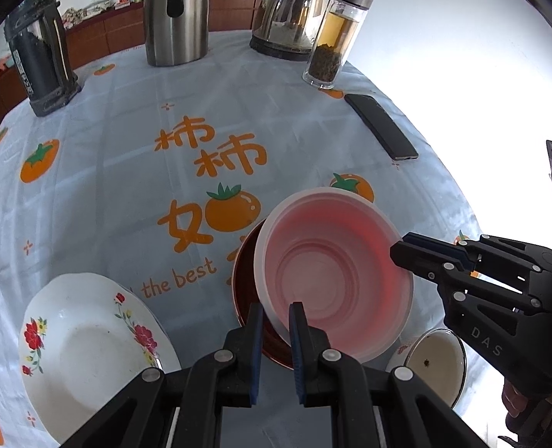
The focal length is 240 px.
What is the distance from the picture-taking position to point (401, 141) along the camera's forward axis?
0.358 m

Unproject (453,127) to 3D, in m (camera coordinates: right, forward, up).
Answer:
(0.772, 0.760, 0.449)

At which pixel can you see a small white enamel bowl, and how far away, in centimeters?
(435, 363), 19.7 centimeters

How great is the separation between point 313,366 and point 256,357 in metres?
0.022

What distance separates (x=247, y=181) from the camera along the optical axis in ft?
0.857

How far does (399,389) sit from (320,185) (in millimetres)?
246

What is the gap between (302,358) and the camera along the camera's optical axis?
0.074 meters

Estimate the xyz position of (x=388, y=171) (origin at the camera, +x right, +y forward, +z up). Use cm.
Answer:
(16.6, 32.1, 8.1)

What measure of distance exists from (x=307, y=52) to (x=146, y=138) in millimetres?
397

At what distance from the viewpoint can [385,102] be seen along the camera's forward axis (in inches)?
16.96

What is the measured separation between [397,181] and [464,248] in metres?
0.213

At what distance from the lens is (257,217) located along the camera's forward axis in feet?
0.797

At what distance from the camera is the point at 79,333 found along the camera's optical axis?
0.140m

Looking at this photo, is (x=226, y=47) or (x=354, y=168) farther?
(x=226, y=47)

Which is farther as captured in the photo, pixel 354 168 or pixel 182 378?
pixel 354 168

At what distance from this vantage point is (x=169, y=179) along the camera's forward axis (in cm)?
24.4

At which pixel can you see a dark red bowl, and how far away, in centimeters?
(246, 276), 16.0 centimeters

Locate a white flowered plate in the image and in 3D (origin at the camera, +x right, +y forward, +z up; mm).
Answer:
(86, 349), at (-170, 137, -105)

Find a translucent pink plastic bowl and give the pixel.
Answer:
(333, 268)

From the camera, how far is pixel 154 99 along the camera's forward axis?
0.307m

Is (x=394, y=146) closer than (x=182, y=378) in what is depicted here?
No
